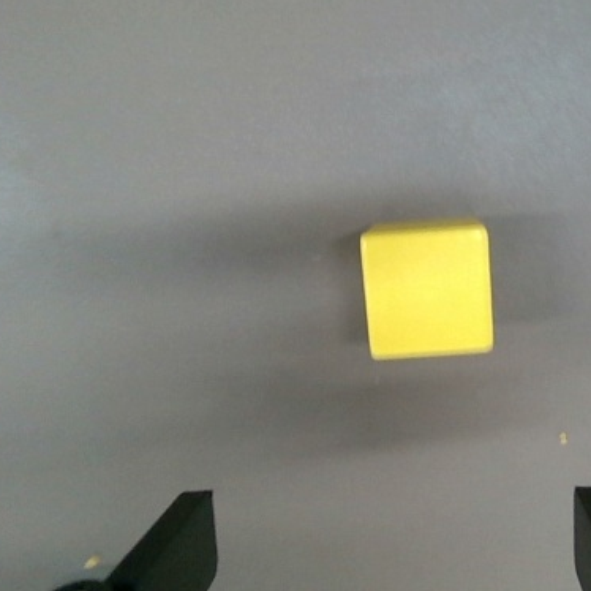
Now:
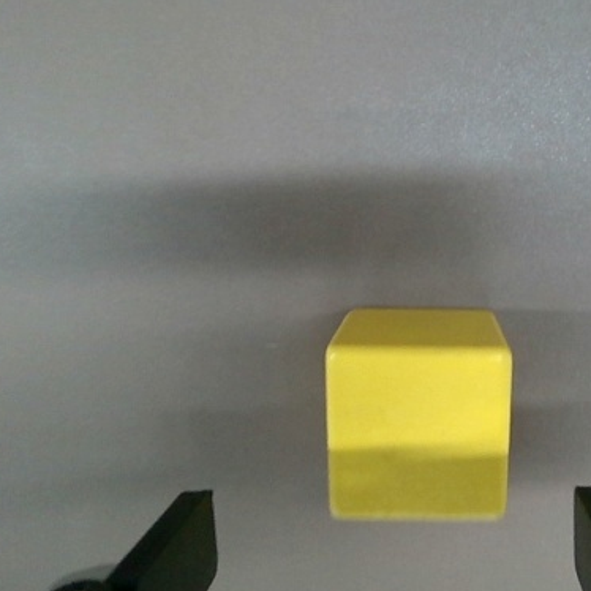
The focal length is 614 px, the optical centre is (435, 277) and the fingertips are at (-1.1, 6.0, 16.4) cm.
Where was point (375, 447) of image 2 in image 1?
[398, 300]
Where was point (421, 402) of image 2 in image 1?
[427, 267]
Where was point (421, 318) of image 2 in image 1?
[423, 221]
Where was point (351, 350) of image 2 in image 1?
[377, 236]
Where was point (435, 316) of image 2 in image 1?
[433, 220]
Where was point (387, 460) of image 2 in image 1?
[407, 308]
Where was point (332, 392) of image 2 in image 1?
[367, 267]
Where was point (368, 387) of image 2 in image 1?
[391, 260]
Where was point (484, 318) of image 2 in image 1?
[468, 219]
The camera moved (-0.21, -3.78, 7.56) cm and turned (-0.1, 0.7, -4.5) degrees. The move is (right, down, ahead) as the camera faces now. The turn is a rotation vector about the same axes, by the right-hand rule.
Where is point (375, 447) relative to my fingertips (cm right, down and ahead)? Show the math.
Match in image 1: (398, 300)
Lens distortion: small
With the camera's turn undone = (398, 300) rotated by (0.1, -0.7, 4.5) degrees = (389, 296)
Disparity in y = 296 − 447 = -151 px
Pixels from centre = 296 − 277 = 19 px
Depth = (focal length × move down − pixels from centre × move ahead) / disparity = (614 × (-3.78) − 19 × 7.56) / (-151) = (-2320.92 − 143.64) / (-151) = -2464.56 / (-151) = 16.3 cm
Right of the camera = (x − centre x) × depth / focal length = (375 − 435) × 16.3 / 614 = -1.6 cm
Down from the camera = (y − centre y) × depth / focal length = (447 − 277) × 16.3 / 614 = 4.5 cm
From the fingertips = (right, down, depth) − fingertips = (-1.6, 4.5, 16.3) − (-1.1, 6.0, 16.4) = (-0.5, -1.5, -0.1) cm
Between the fingers? maybe
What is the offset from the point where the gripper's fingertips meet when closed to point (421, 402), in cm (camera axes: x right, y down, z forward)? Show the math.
Match in image 1: (427, 267)
Lens distortion: small
With the camera's turn undone = (427, 267) rotated by (0.1, -0.7, 4.5) degrees = (420, 265)
Disparity in y = 265 − 402 = -137 px
Pixels from centre = 265 − 277 = -12 px
Depth = (focal length × move down − pixels from centre × move ahead) / disparity = (614 × (-3.78) − (-12) × 7.56) / (-137) = (-2320.92 − (-90.72)) / (-137) = -2230.2 / (-137) = 16.3 cm
Right of the camera = (x − centre x) × depth / focal length = (421 − 435) × 16.3 / 614 = -0.4 cm
Down from the camera = (y − centre y) × depth / focal length = (402 − 277) × 16.3 / 614 = 3.3 cm
From the fingertips = (right, down, depth) − fingertips = (-0.4, 3.3, 16.3) − (-1.1, 6.0, 16.4) = (0.7, -2.7, -0.1) cm
Between the fingers? no
